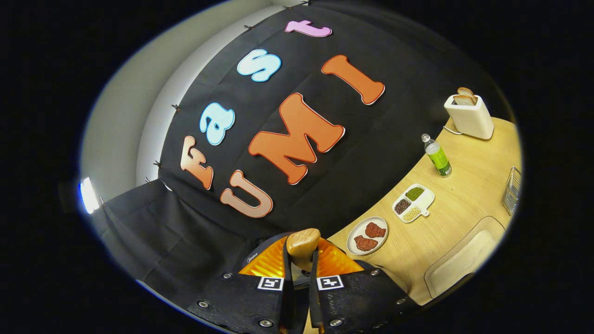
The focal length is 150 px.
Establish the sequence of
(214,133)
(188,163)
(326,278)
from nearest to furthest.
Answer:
1. (326,278)
2. (214,133)
3. (188,163)

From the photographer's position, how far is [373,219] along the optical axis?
0.584 meters

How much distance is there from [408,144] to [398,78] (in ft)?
1.302

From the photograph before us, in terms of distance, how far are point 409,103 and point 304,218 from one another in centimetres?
91.3

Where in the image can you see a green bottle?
(437, 155)

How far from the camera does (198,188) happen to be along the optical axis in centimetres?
84.4

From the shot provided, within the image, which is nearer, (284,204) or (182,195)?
(284,204)

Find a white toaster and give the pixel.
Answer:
(469,116)

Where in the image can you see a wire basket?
[512, 190]

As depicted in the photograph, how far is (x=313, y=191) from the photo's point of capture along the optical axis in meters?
0.730

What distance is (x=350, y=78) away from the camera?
1.709 ft

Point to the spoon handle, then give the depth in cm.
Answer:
[302,246], 10.0 cm

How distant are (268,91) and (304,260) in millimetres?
722

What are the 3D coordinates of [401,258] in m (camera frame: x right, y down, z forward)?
(0.338, 0.323, 0.310)

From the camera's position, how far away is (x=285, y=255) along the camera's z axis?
9.5 centimetres

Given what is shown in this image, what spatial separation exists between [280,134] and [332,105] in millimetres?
275

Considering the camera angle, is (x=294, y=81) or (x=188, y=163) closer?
(x=294, y=81)

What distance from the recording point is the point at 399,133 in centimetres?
57.1

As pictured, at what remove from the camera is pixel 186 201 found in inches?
34.40

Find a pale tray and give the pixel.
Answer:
(464,262)

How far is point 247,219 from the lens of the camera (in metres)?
0.914

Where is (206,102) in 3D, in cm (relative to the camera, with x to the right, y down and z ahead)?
(-53.2, -44.8, 64.9)
